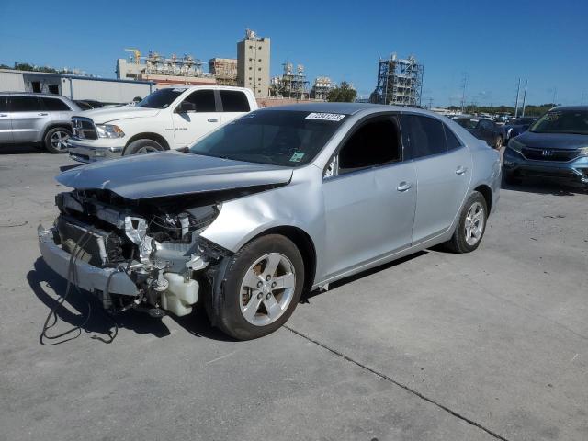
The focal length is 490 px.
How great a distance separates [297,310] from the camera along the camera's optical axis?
4.00 m

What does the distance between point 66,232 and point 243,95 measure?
326 inches

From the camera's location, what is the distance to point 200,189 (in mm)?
3148

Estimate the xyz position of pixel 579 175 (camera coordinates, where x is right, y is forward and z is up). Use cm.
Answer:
(532, 913, 85)

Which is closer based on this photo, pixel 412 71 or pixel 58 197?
pixel 58 197

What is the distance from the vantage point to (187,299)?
3.06 metres

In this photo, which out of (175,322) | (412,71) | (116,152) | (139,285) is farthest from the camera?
(412,71)

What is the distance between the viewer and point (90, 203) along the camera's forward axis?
3.58 meters

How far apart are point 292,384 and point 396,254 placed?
191 cm

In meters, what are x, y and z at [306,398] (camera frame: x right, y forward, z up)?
(0.07, 2.82, -1.02)

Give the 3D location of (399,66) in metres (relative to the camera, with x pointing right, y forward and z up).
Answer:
(16.22, 75.44, 23.73)

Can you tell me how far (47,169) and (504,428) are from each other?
1110 centimetres

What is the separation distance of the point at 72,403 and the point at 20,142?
13250 millimetres

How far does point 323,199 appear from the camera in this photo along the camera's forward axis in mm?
3658

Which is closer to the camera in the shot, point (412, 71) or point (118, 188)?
point (118, 188)

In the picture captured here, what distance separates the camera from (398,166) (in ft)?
14.3

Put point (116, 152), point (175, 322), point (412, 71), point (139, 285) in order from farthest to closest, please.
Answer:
point (412, 71) > point (116, 152) > point (175, 322) > point (139, 285)

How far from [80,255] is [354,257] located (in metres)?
2.07

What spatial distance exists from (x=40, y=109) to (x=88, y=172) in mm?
12185

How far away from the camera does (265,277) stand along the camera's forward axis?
11.1ft

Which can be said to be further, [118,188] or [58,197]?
[58,197]

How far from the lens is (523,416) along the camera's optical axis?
270 cm

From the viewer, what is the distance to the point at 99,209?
3.48m
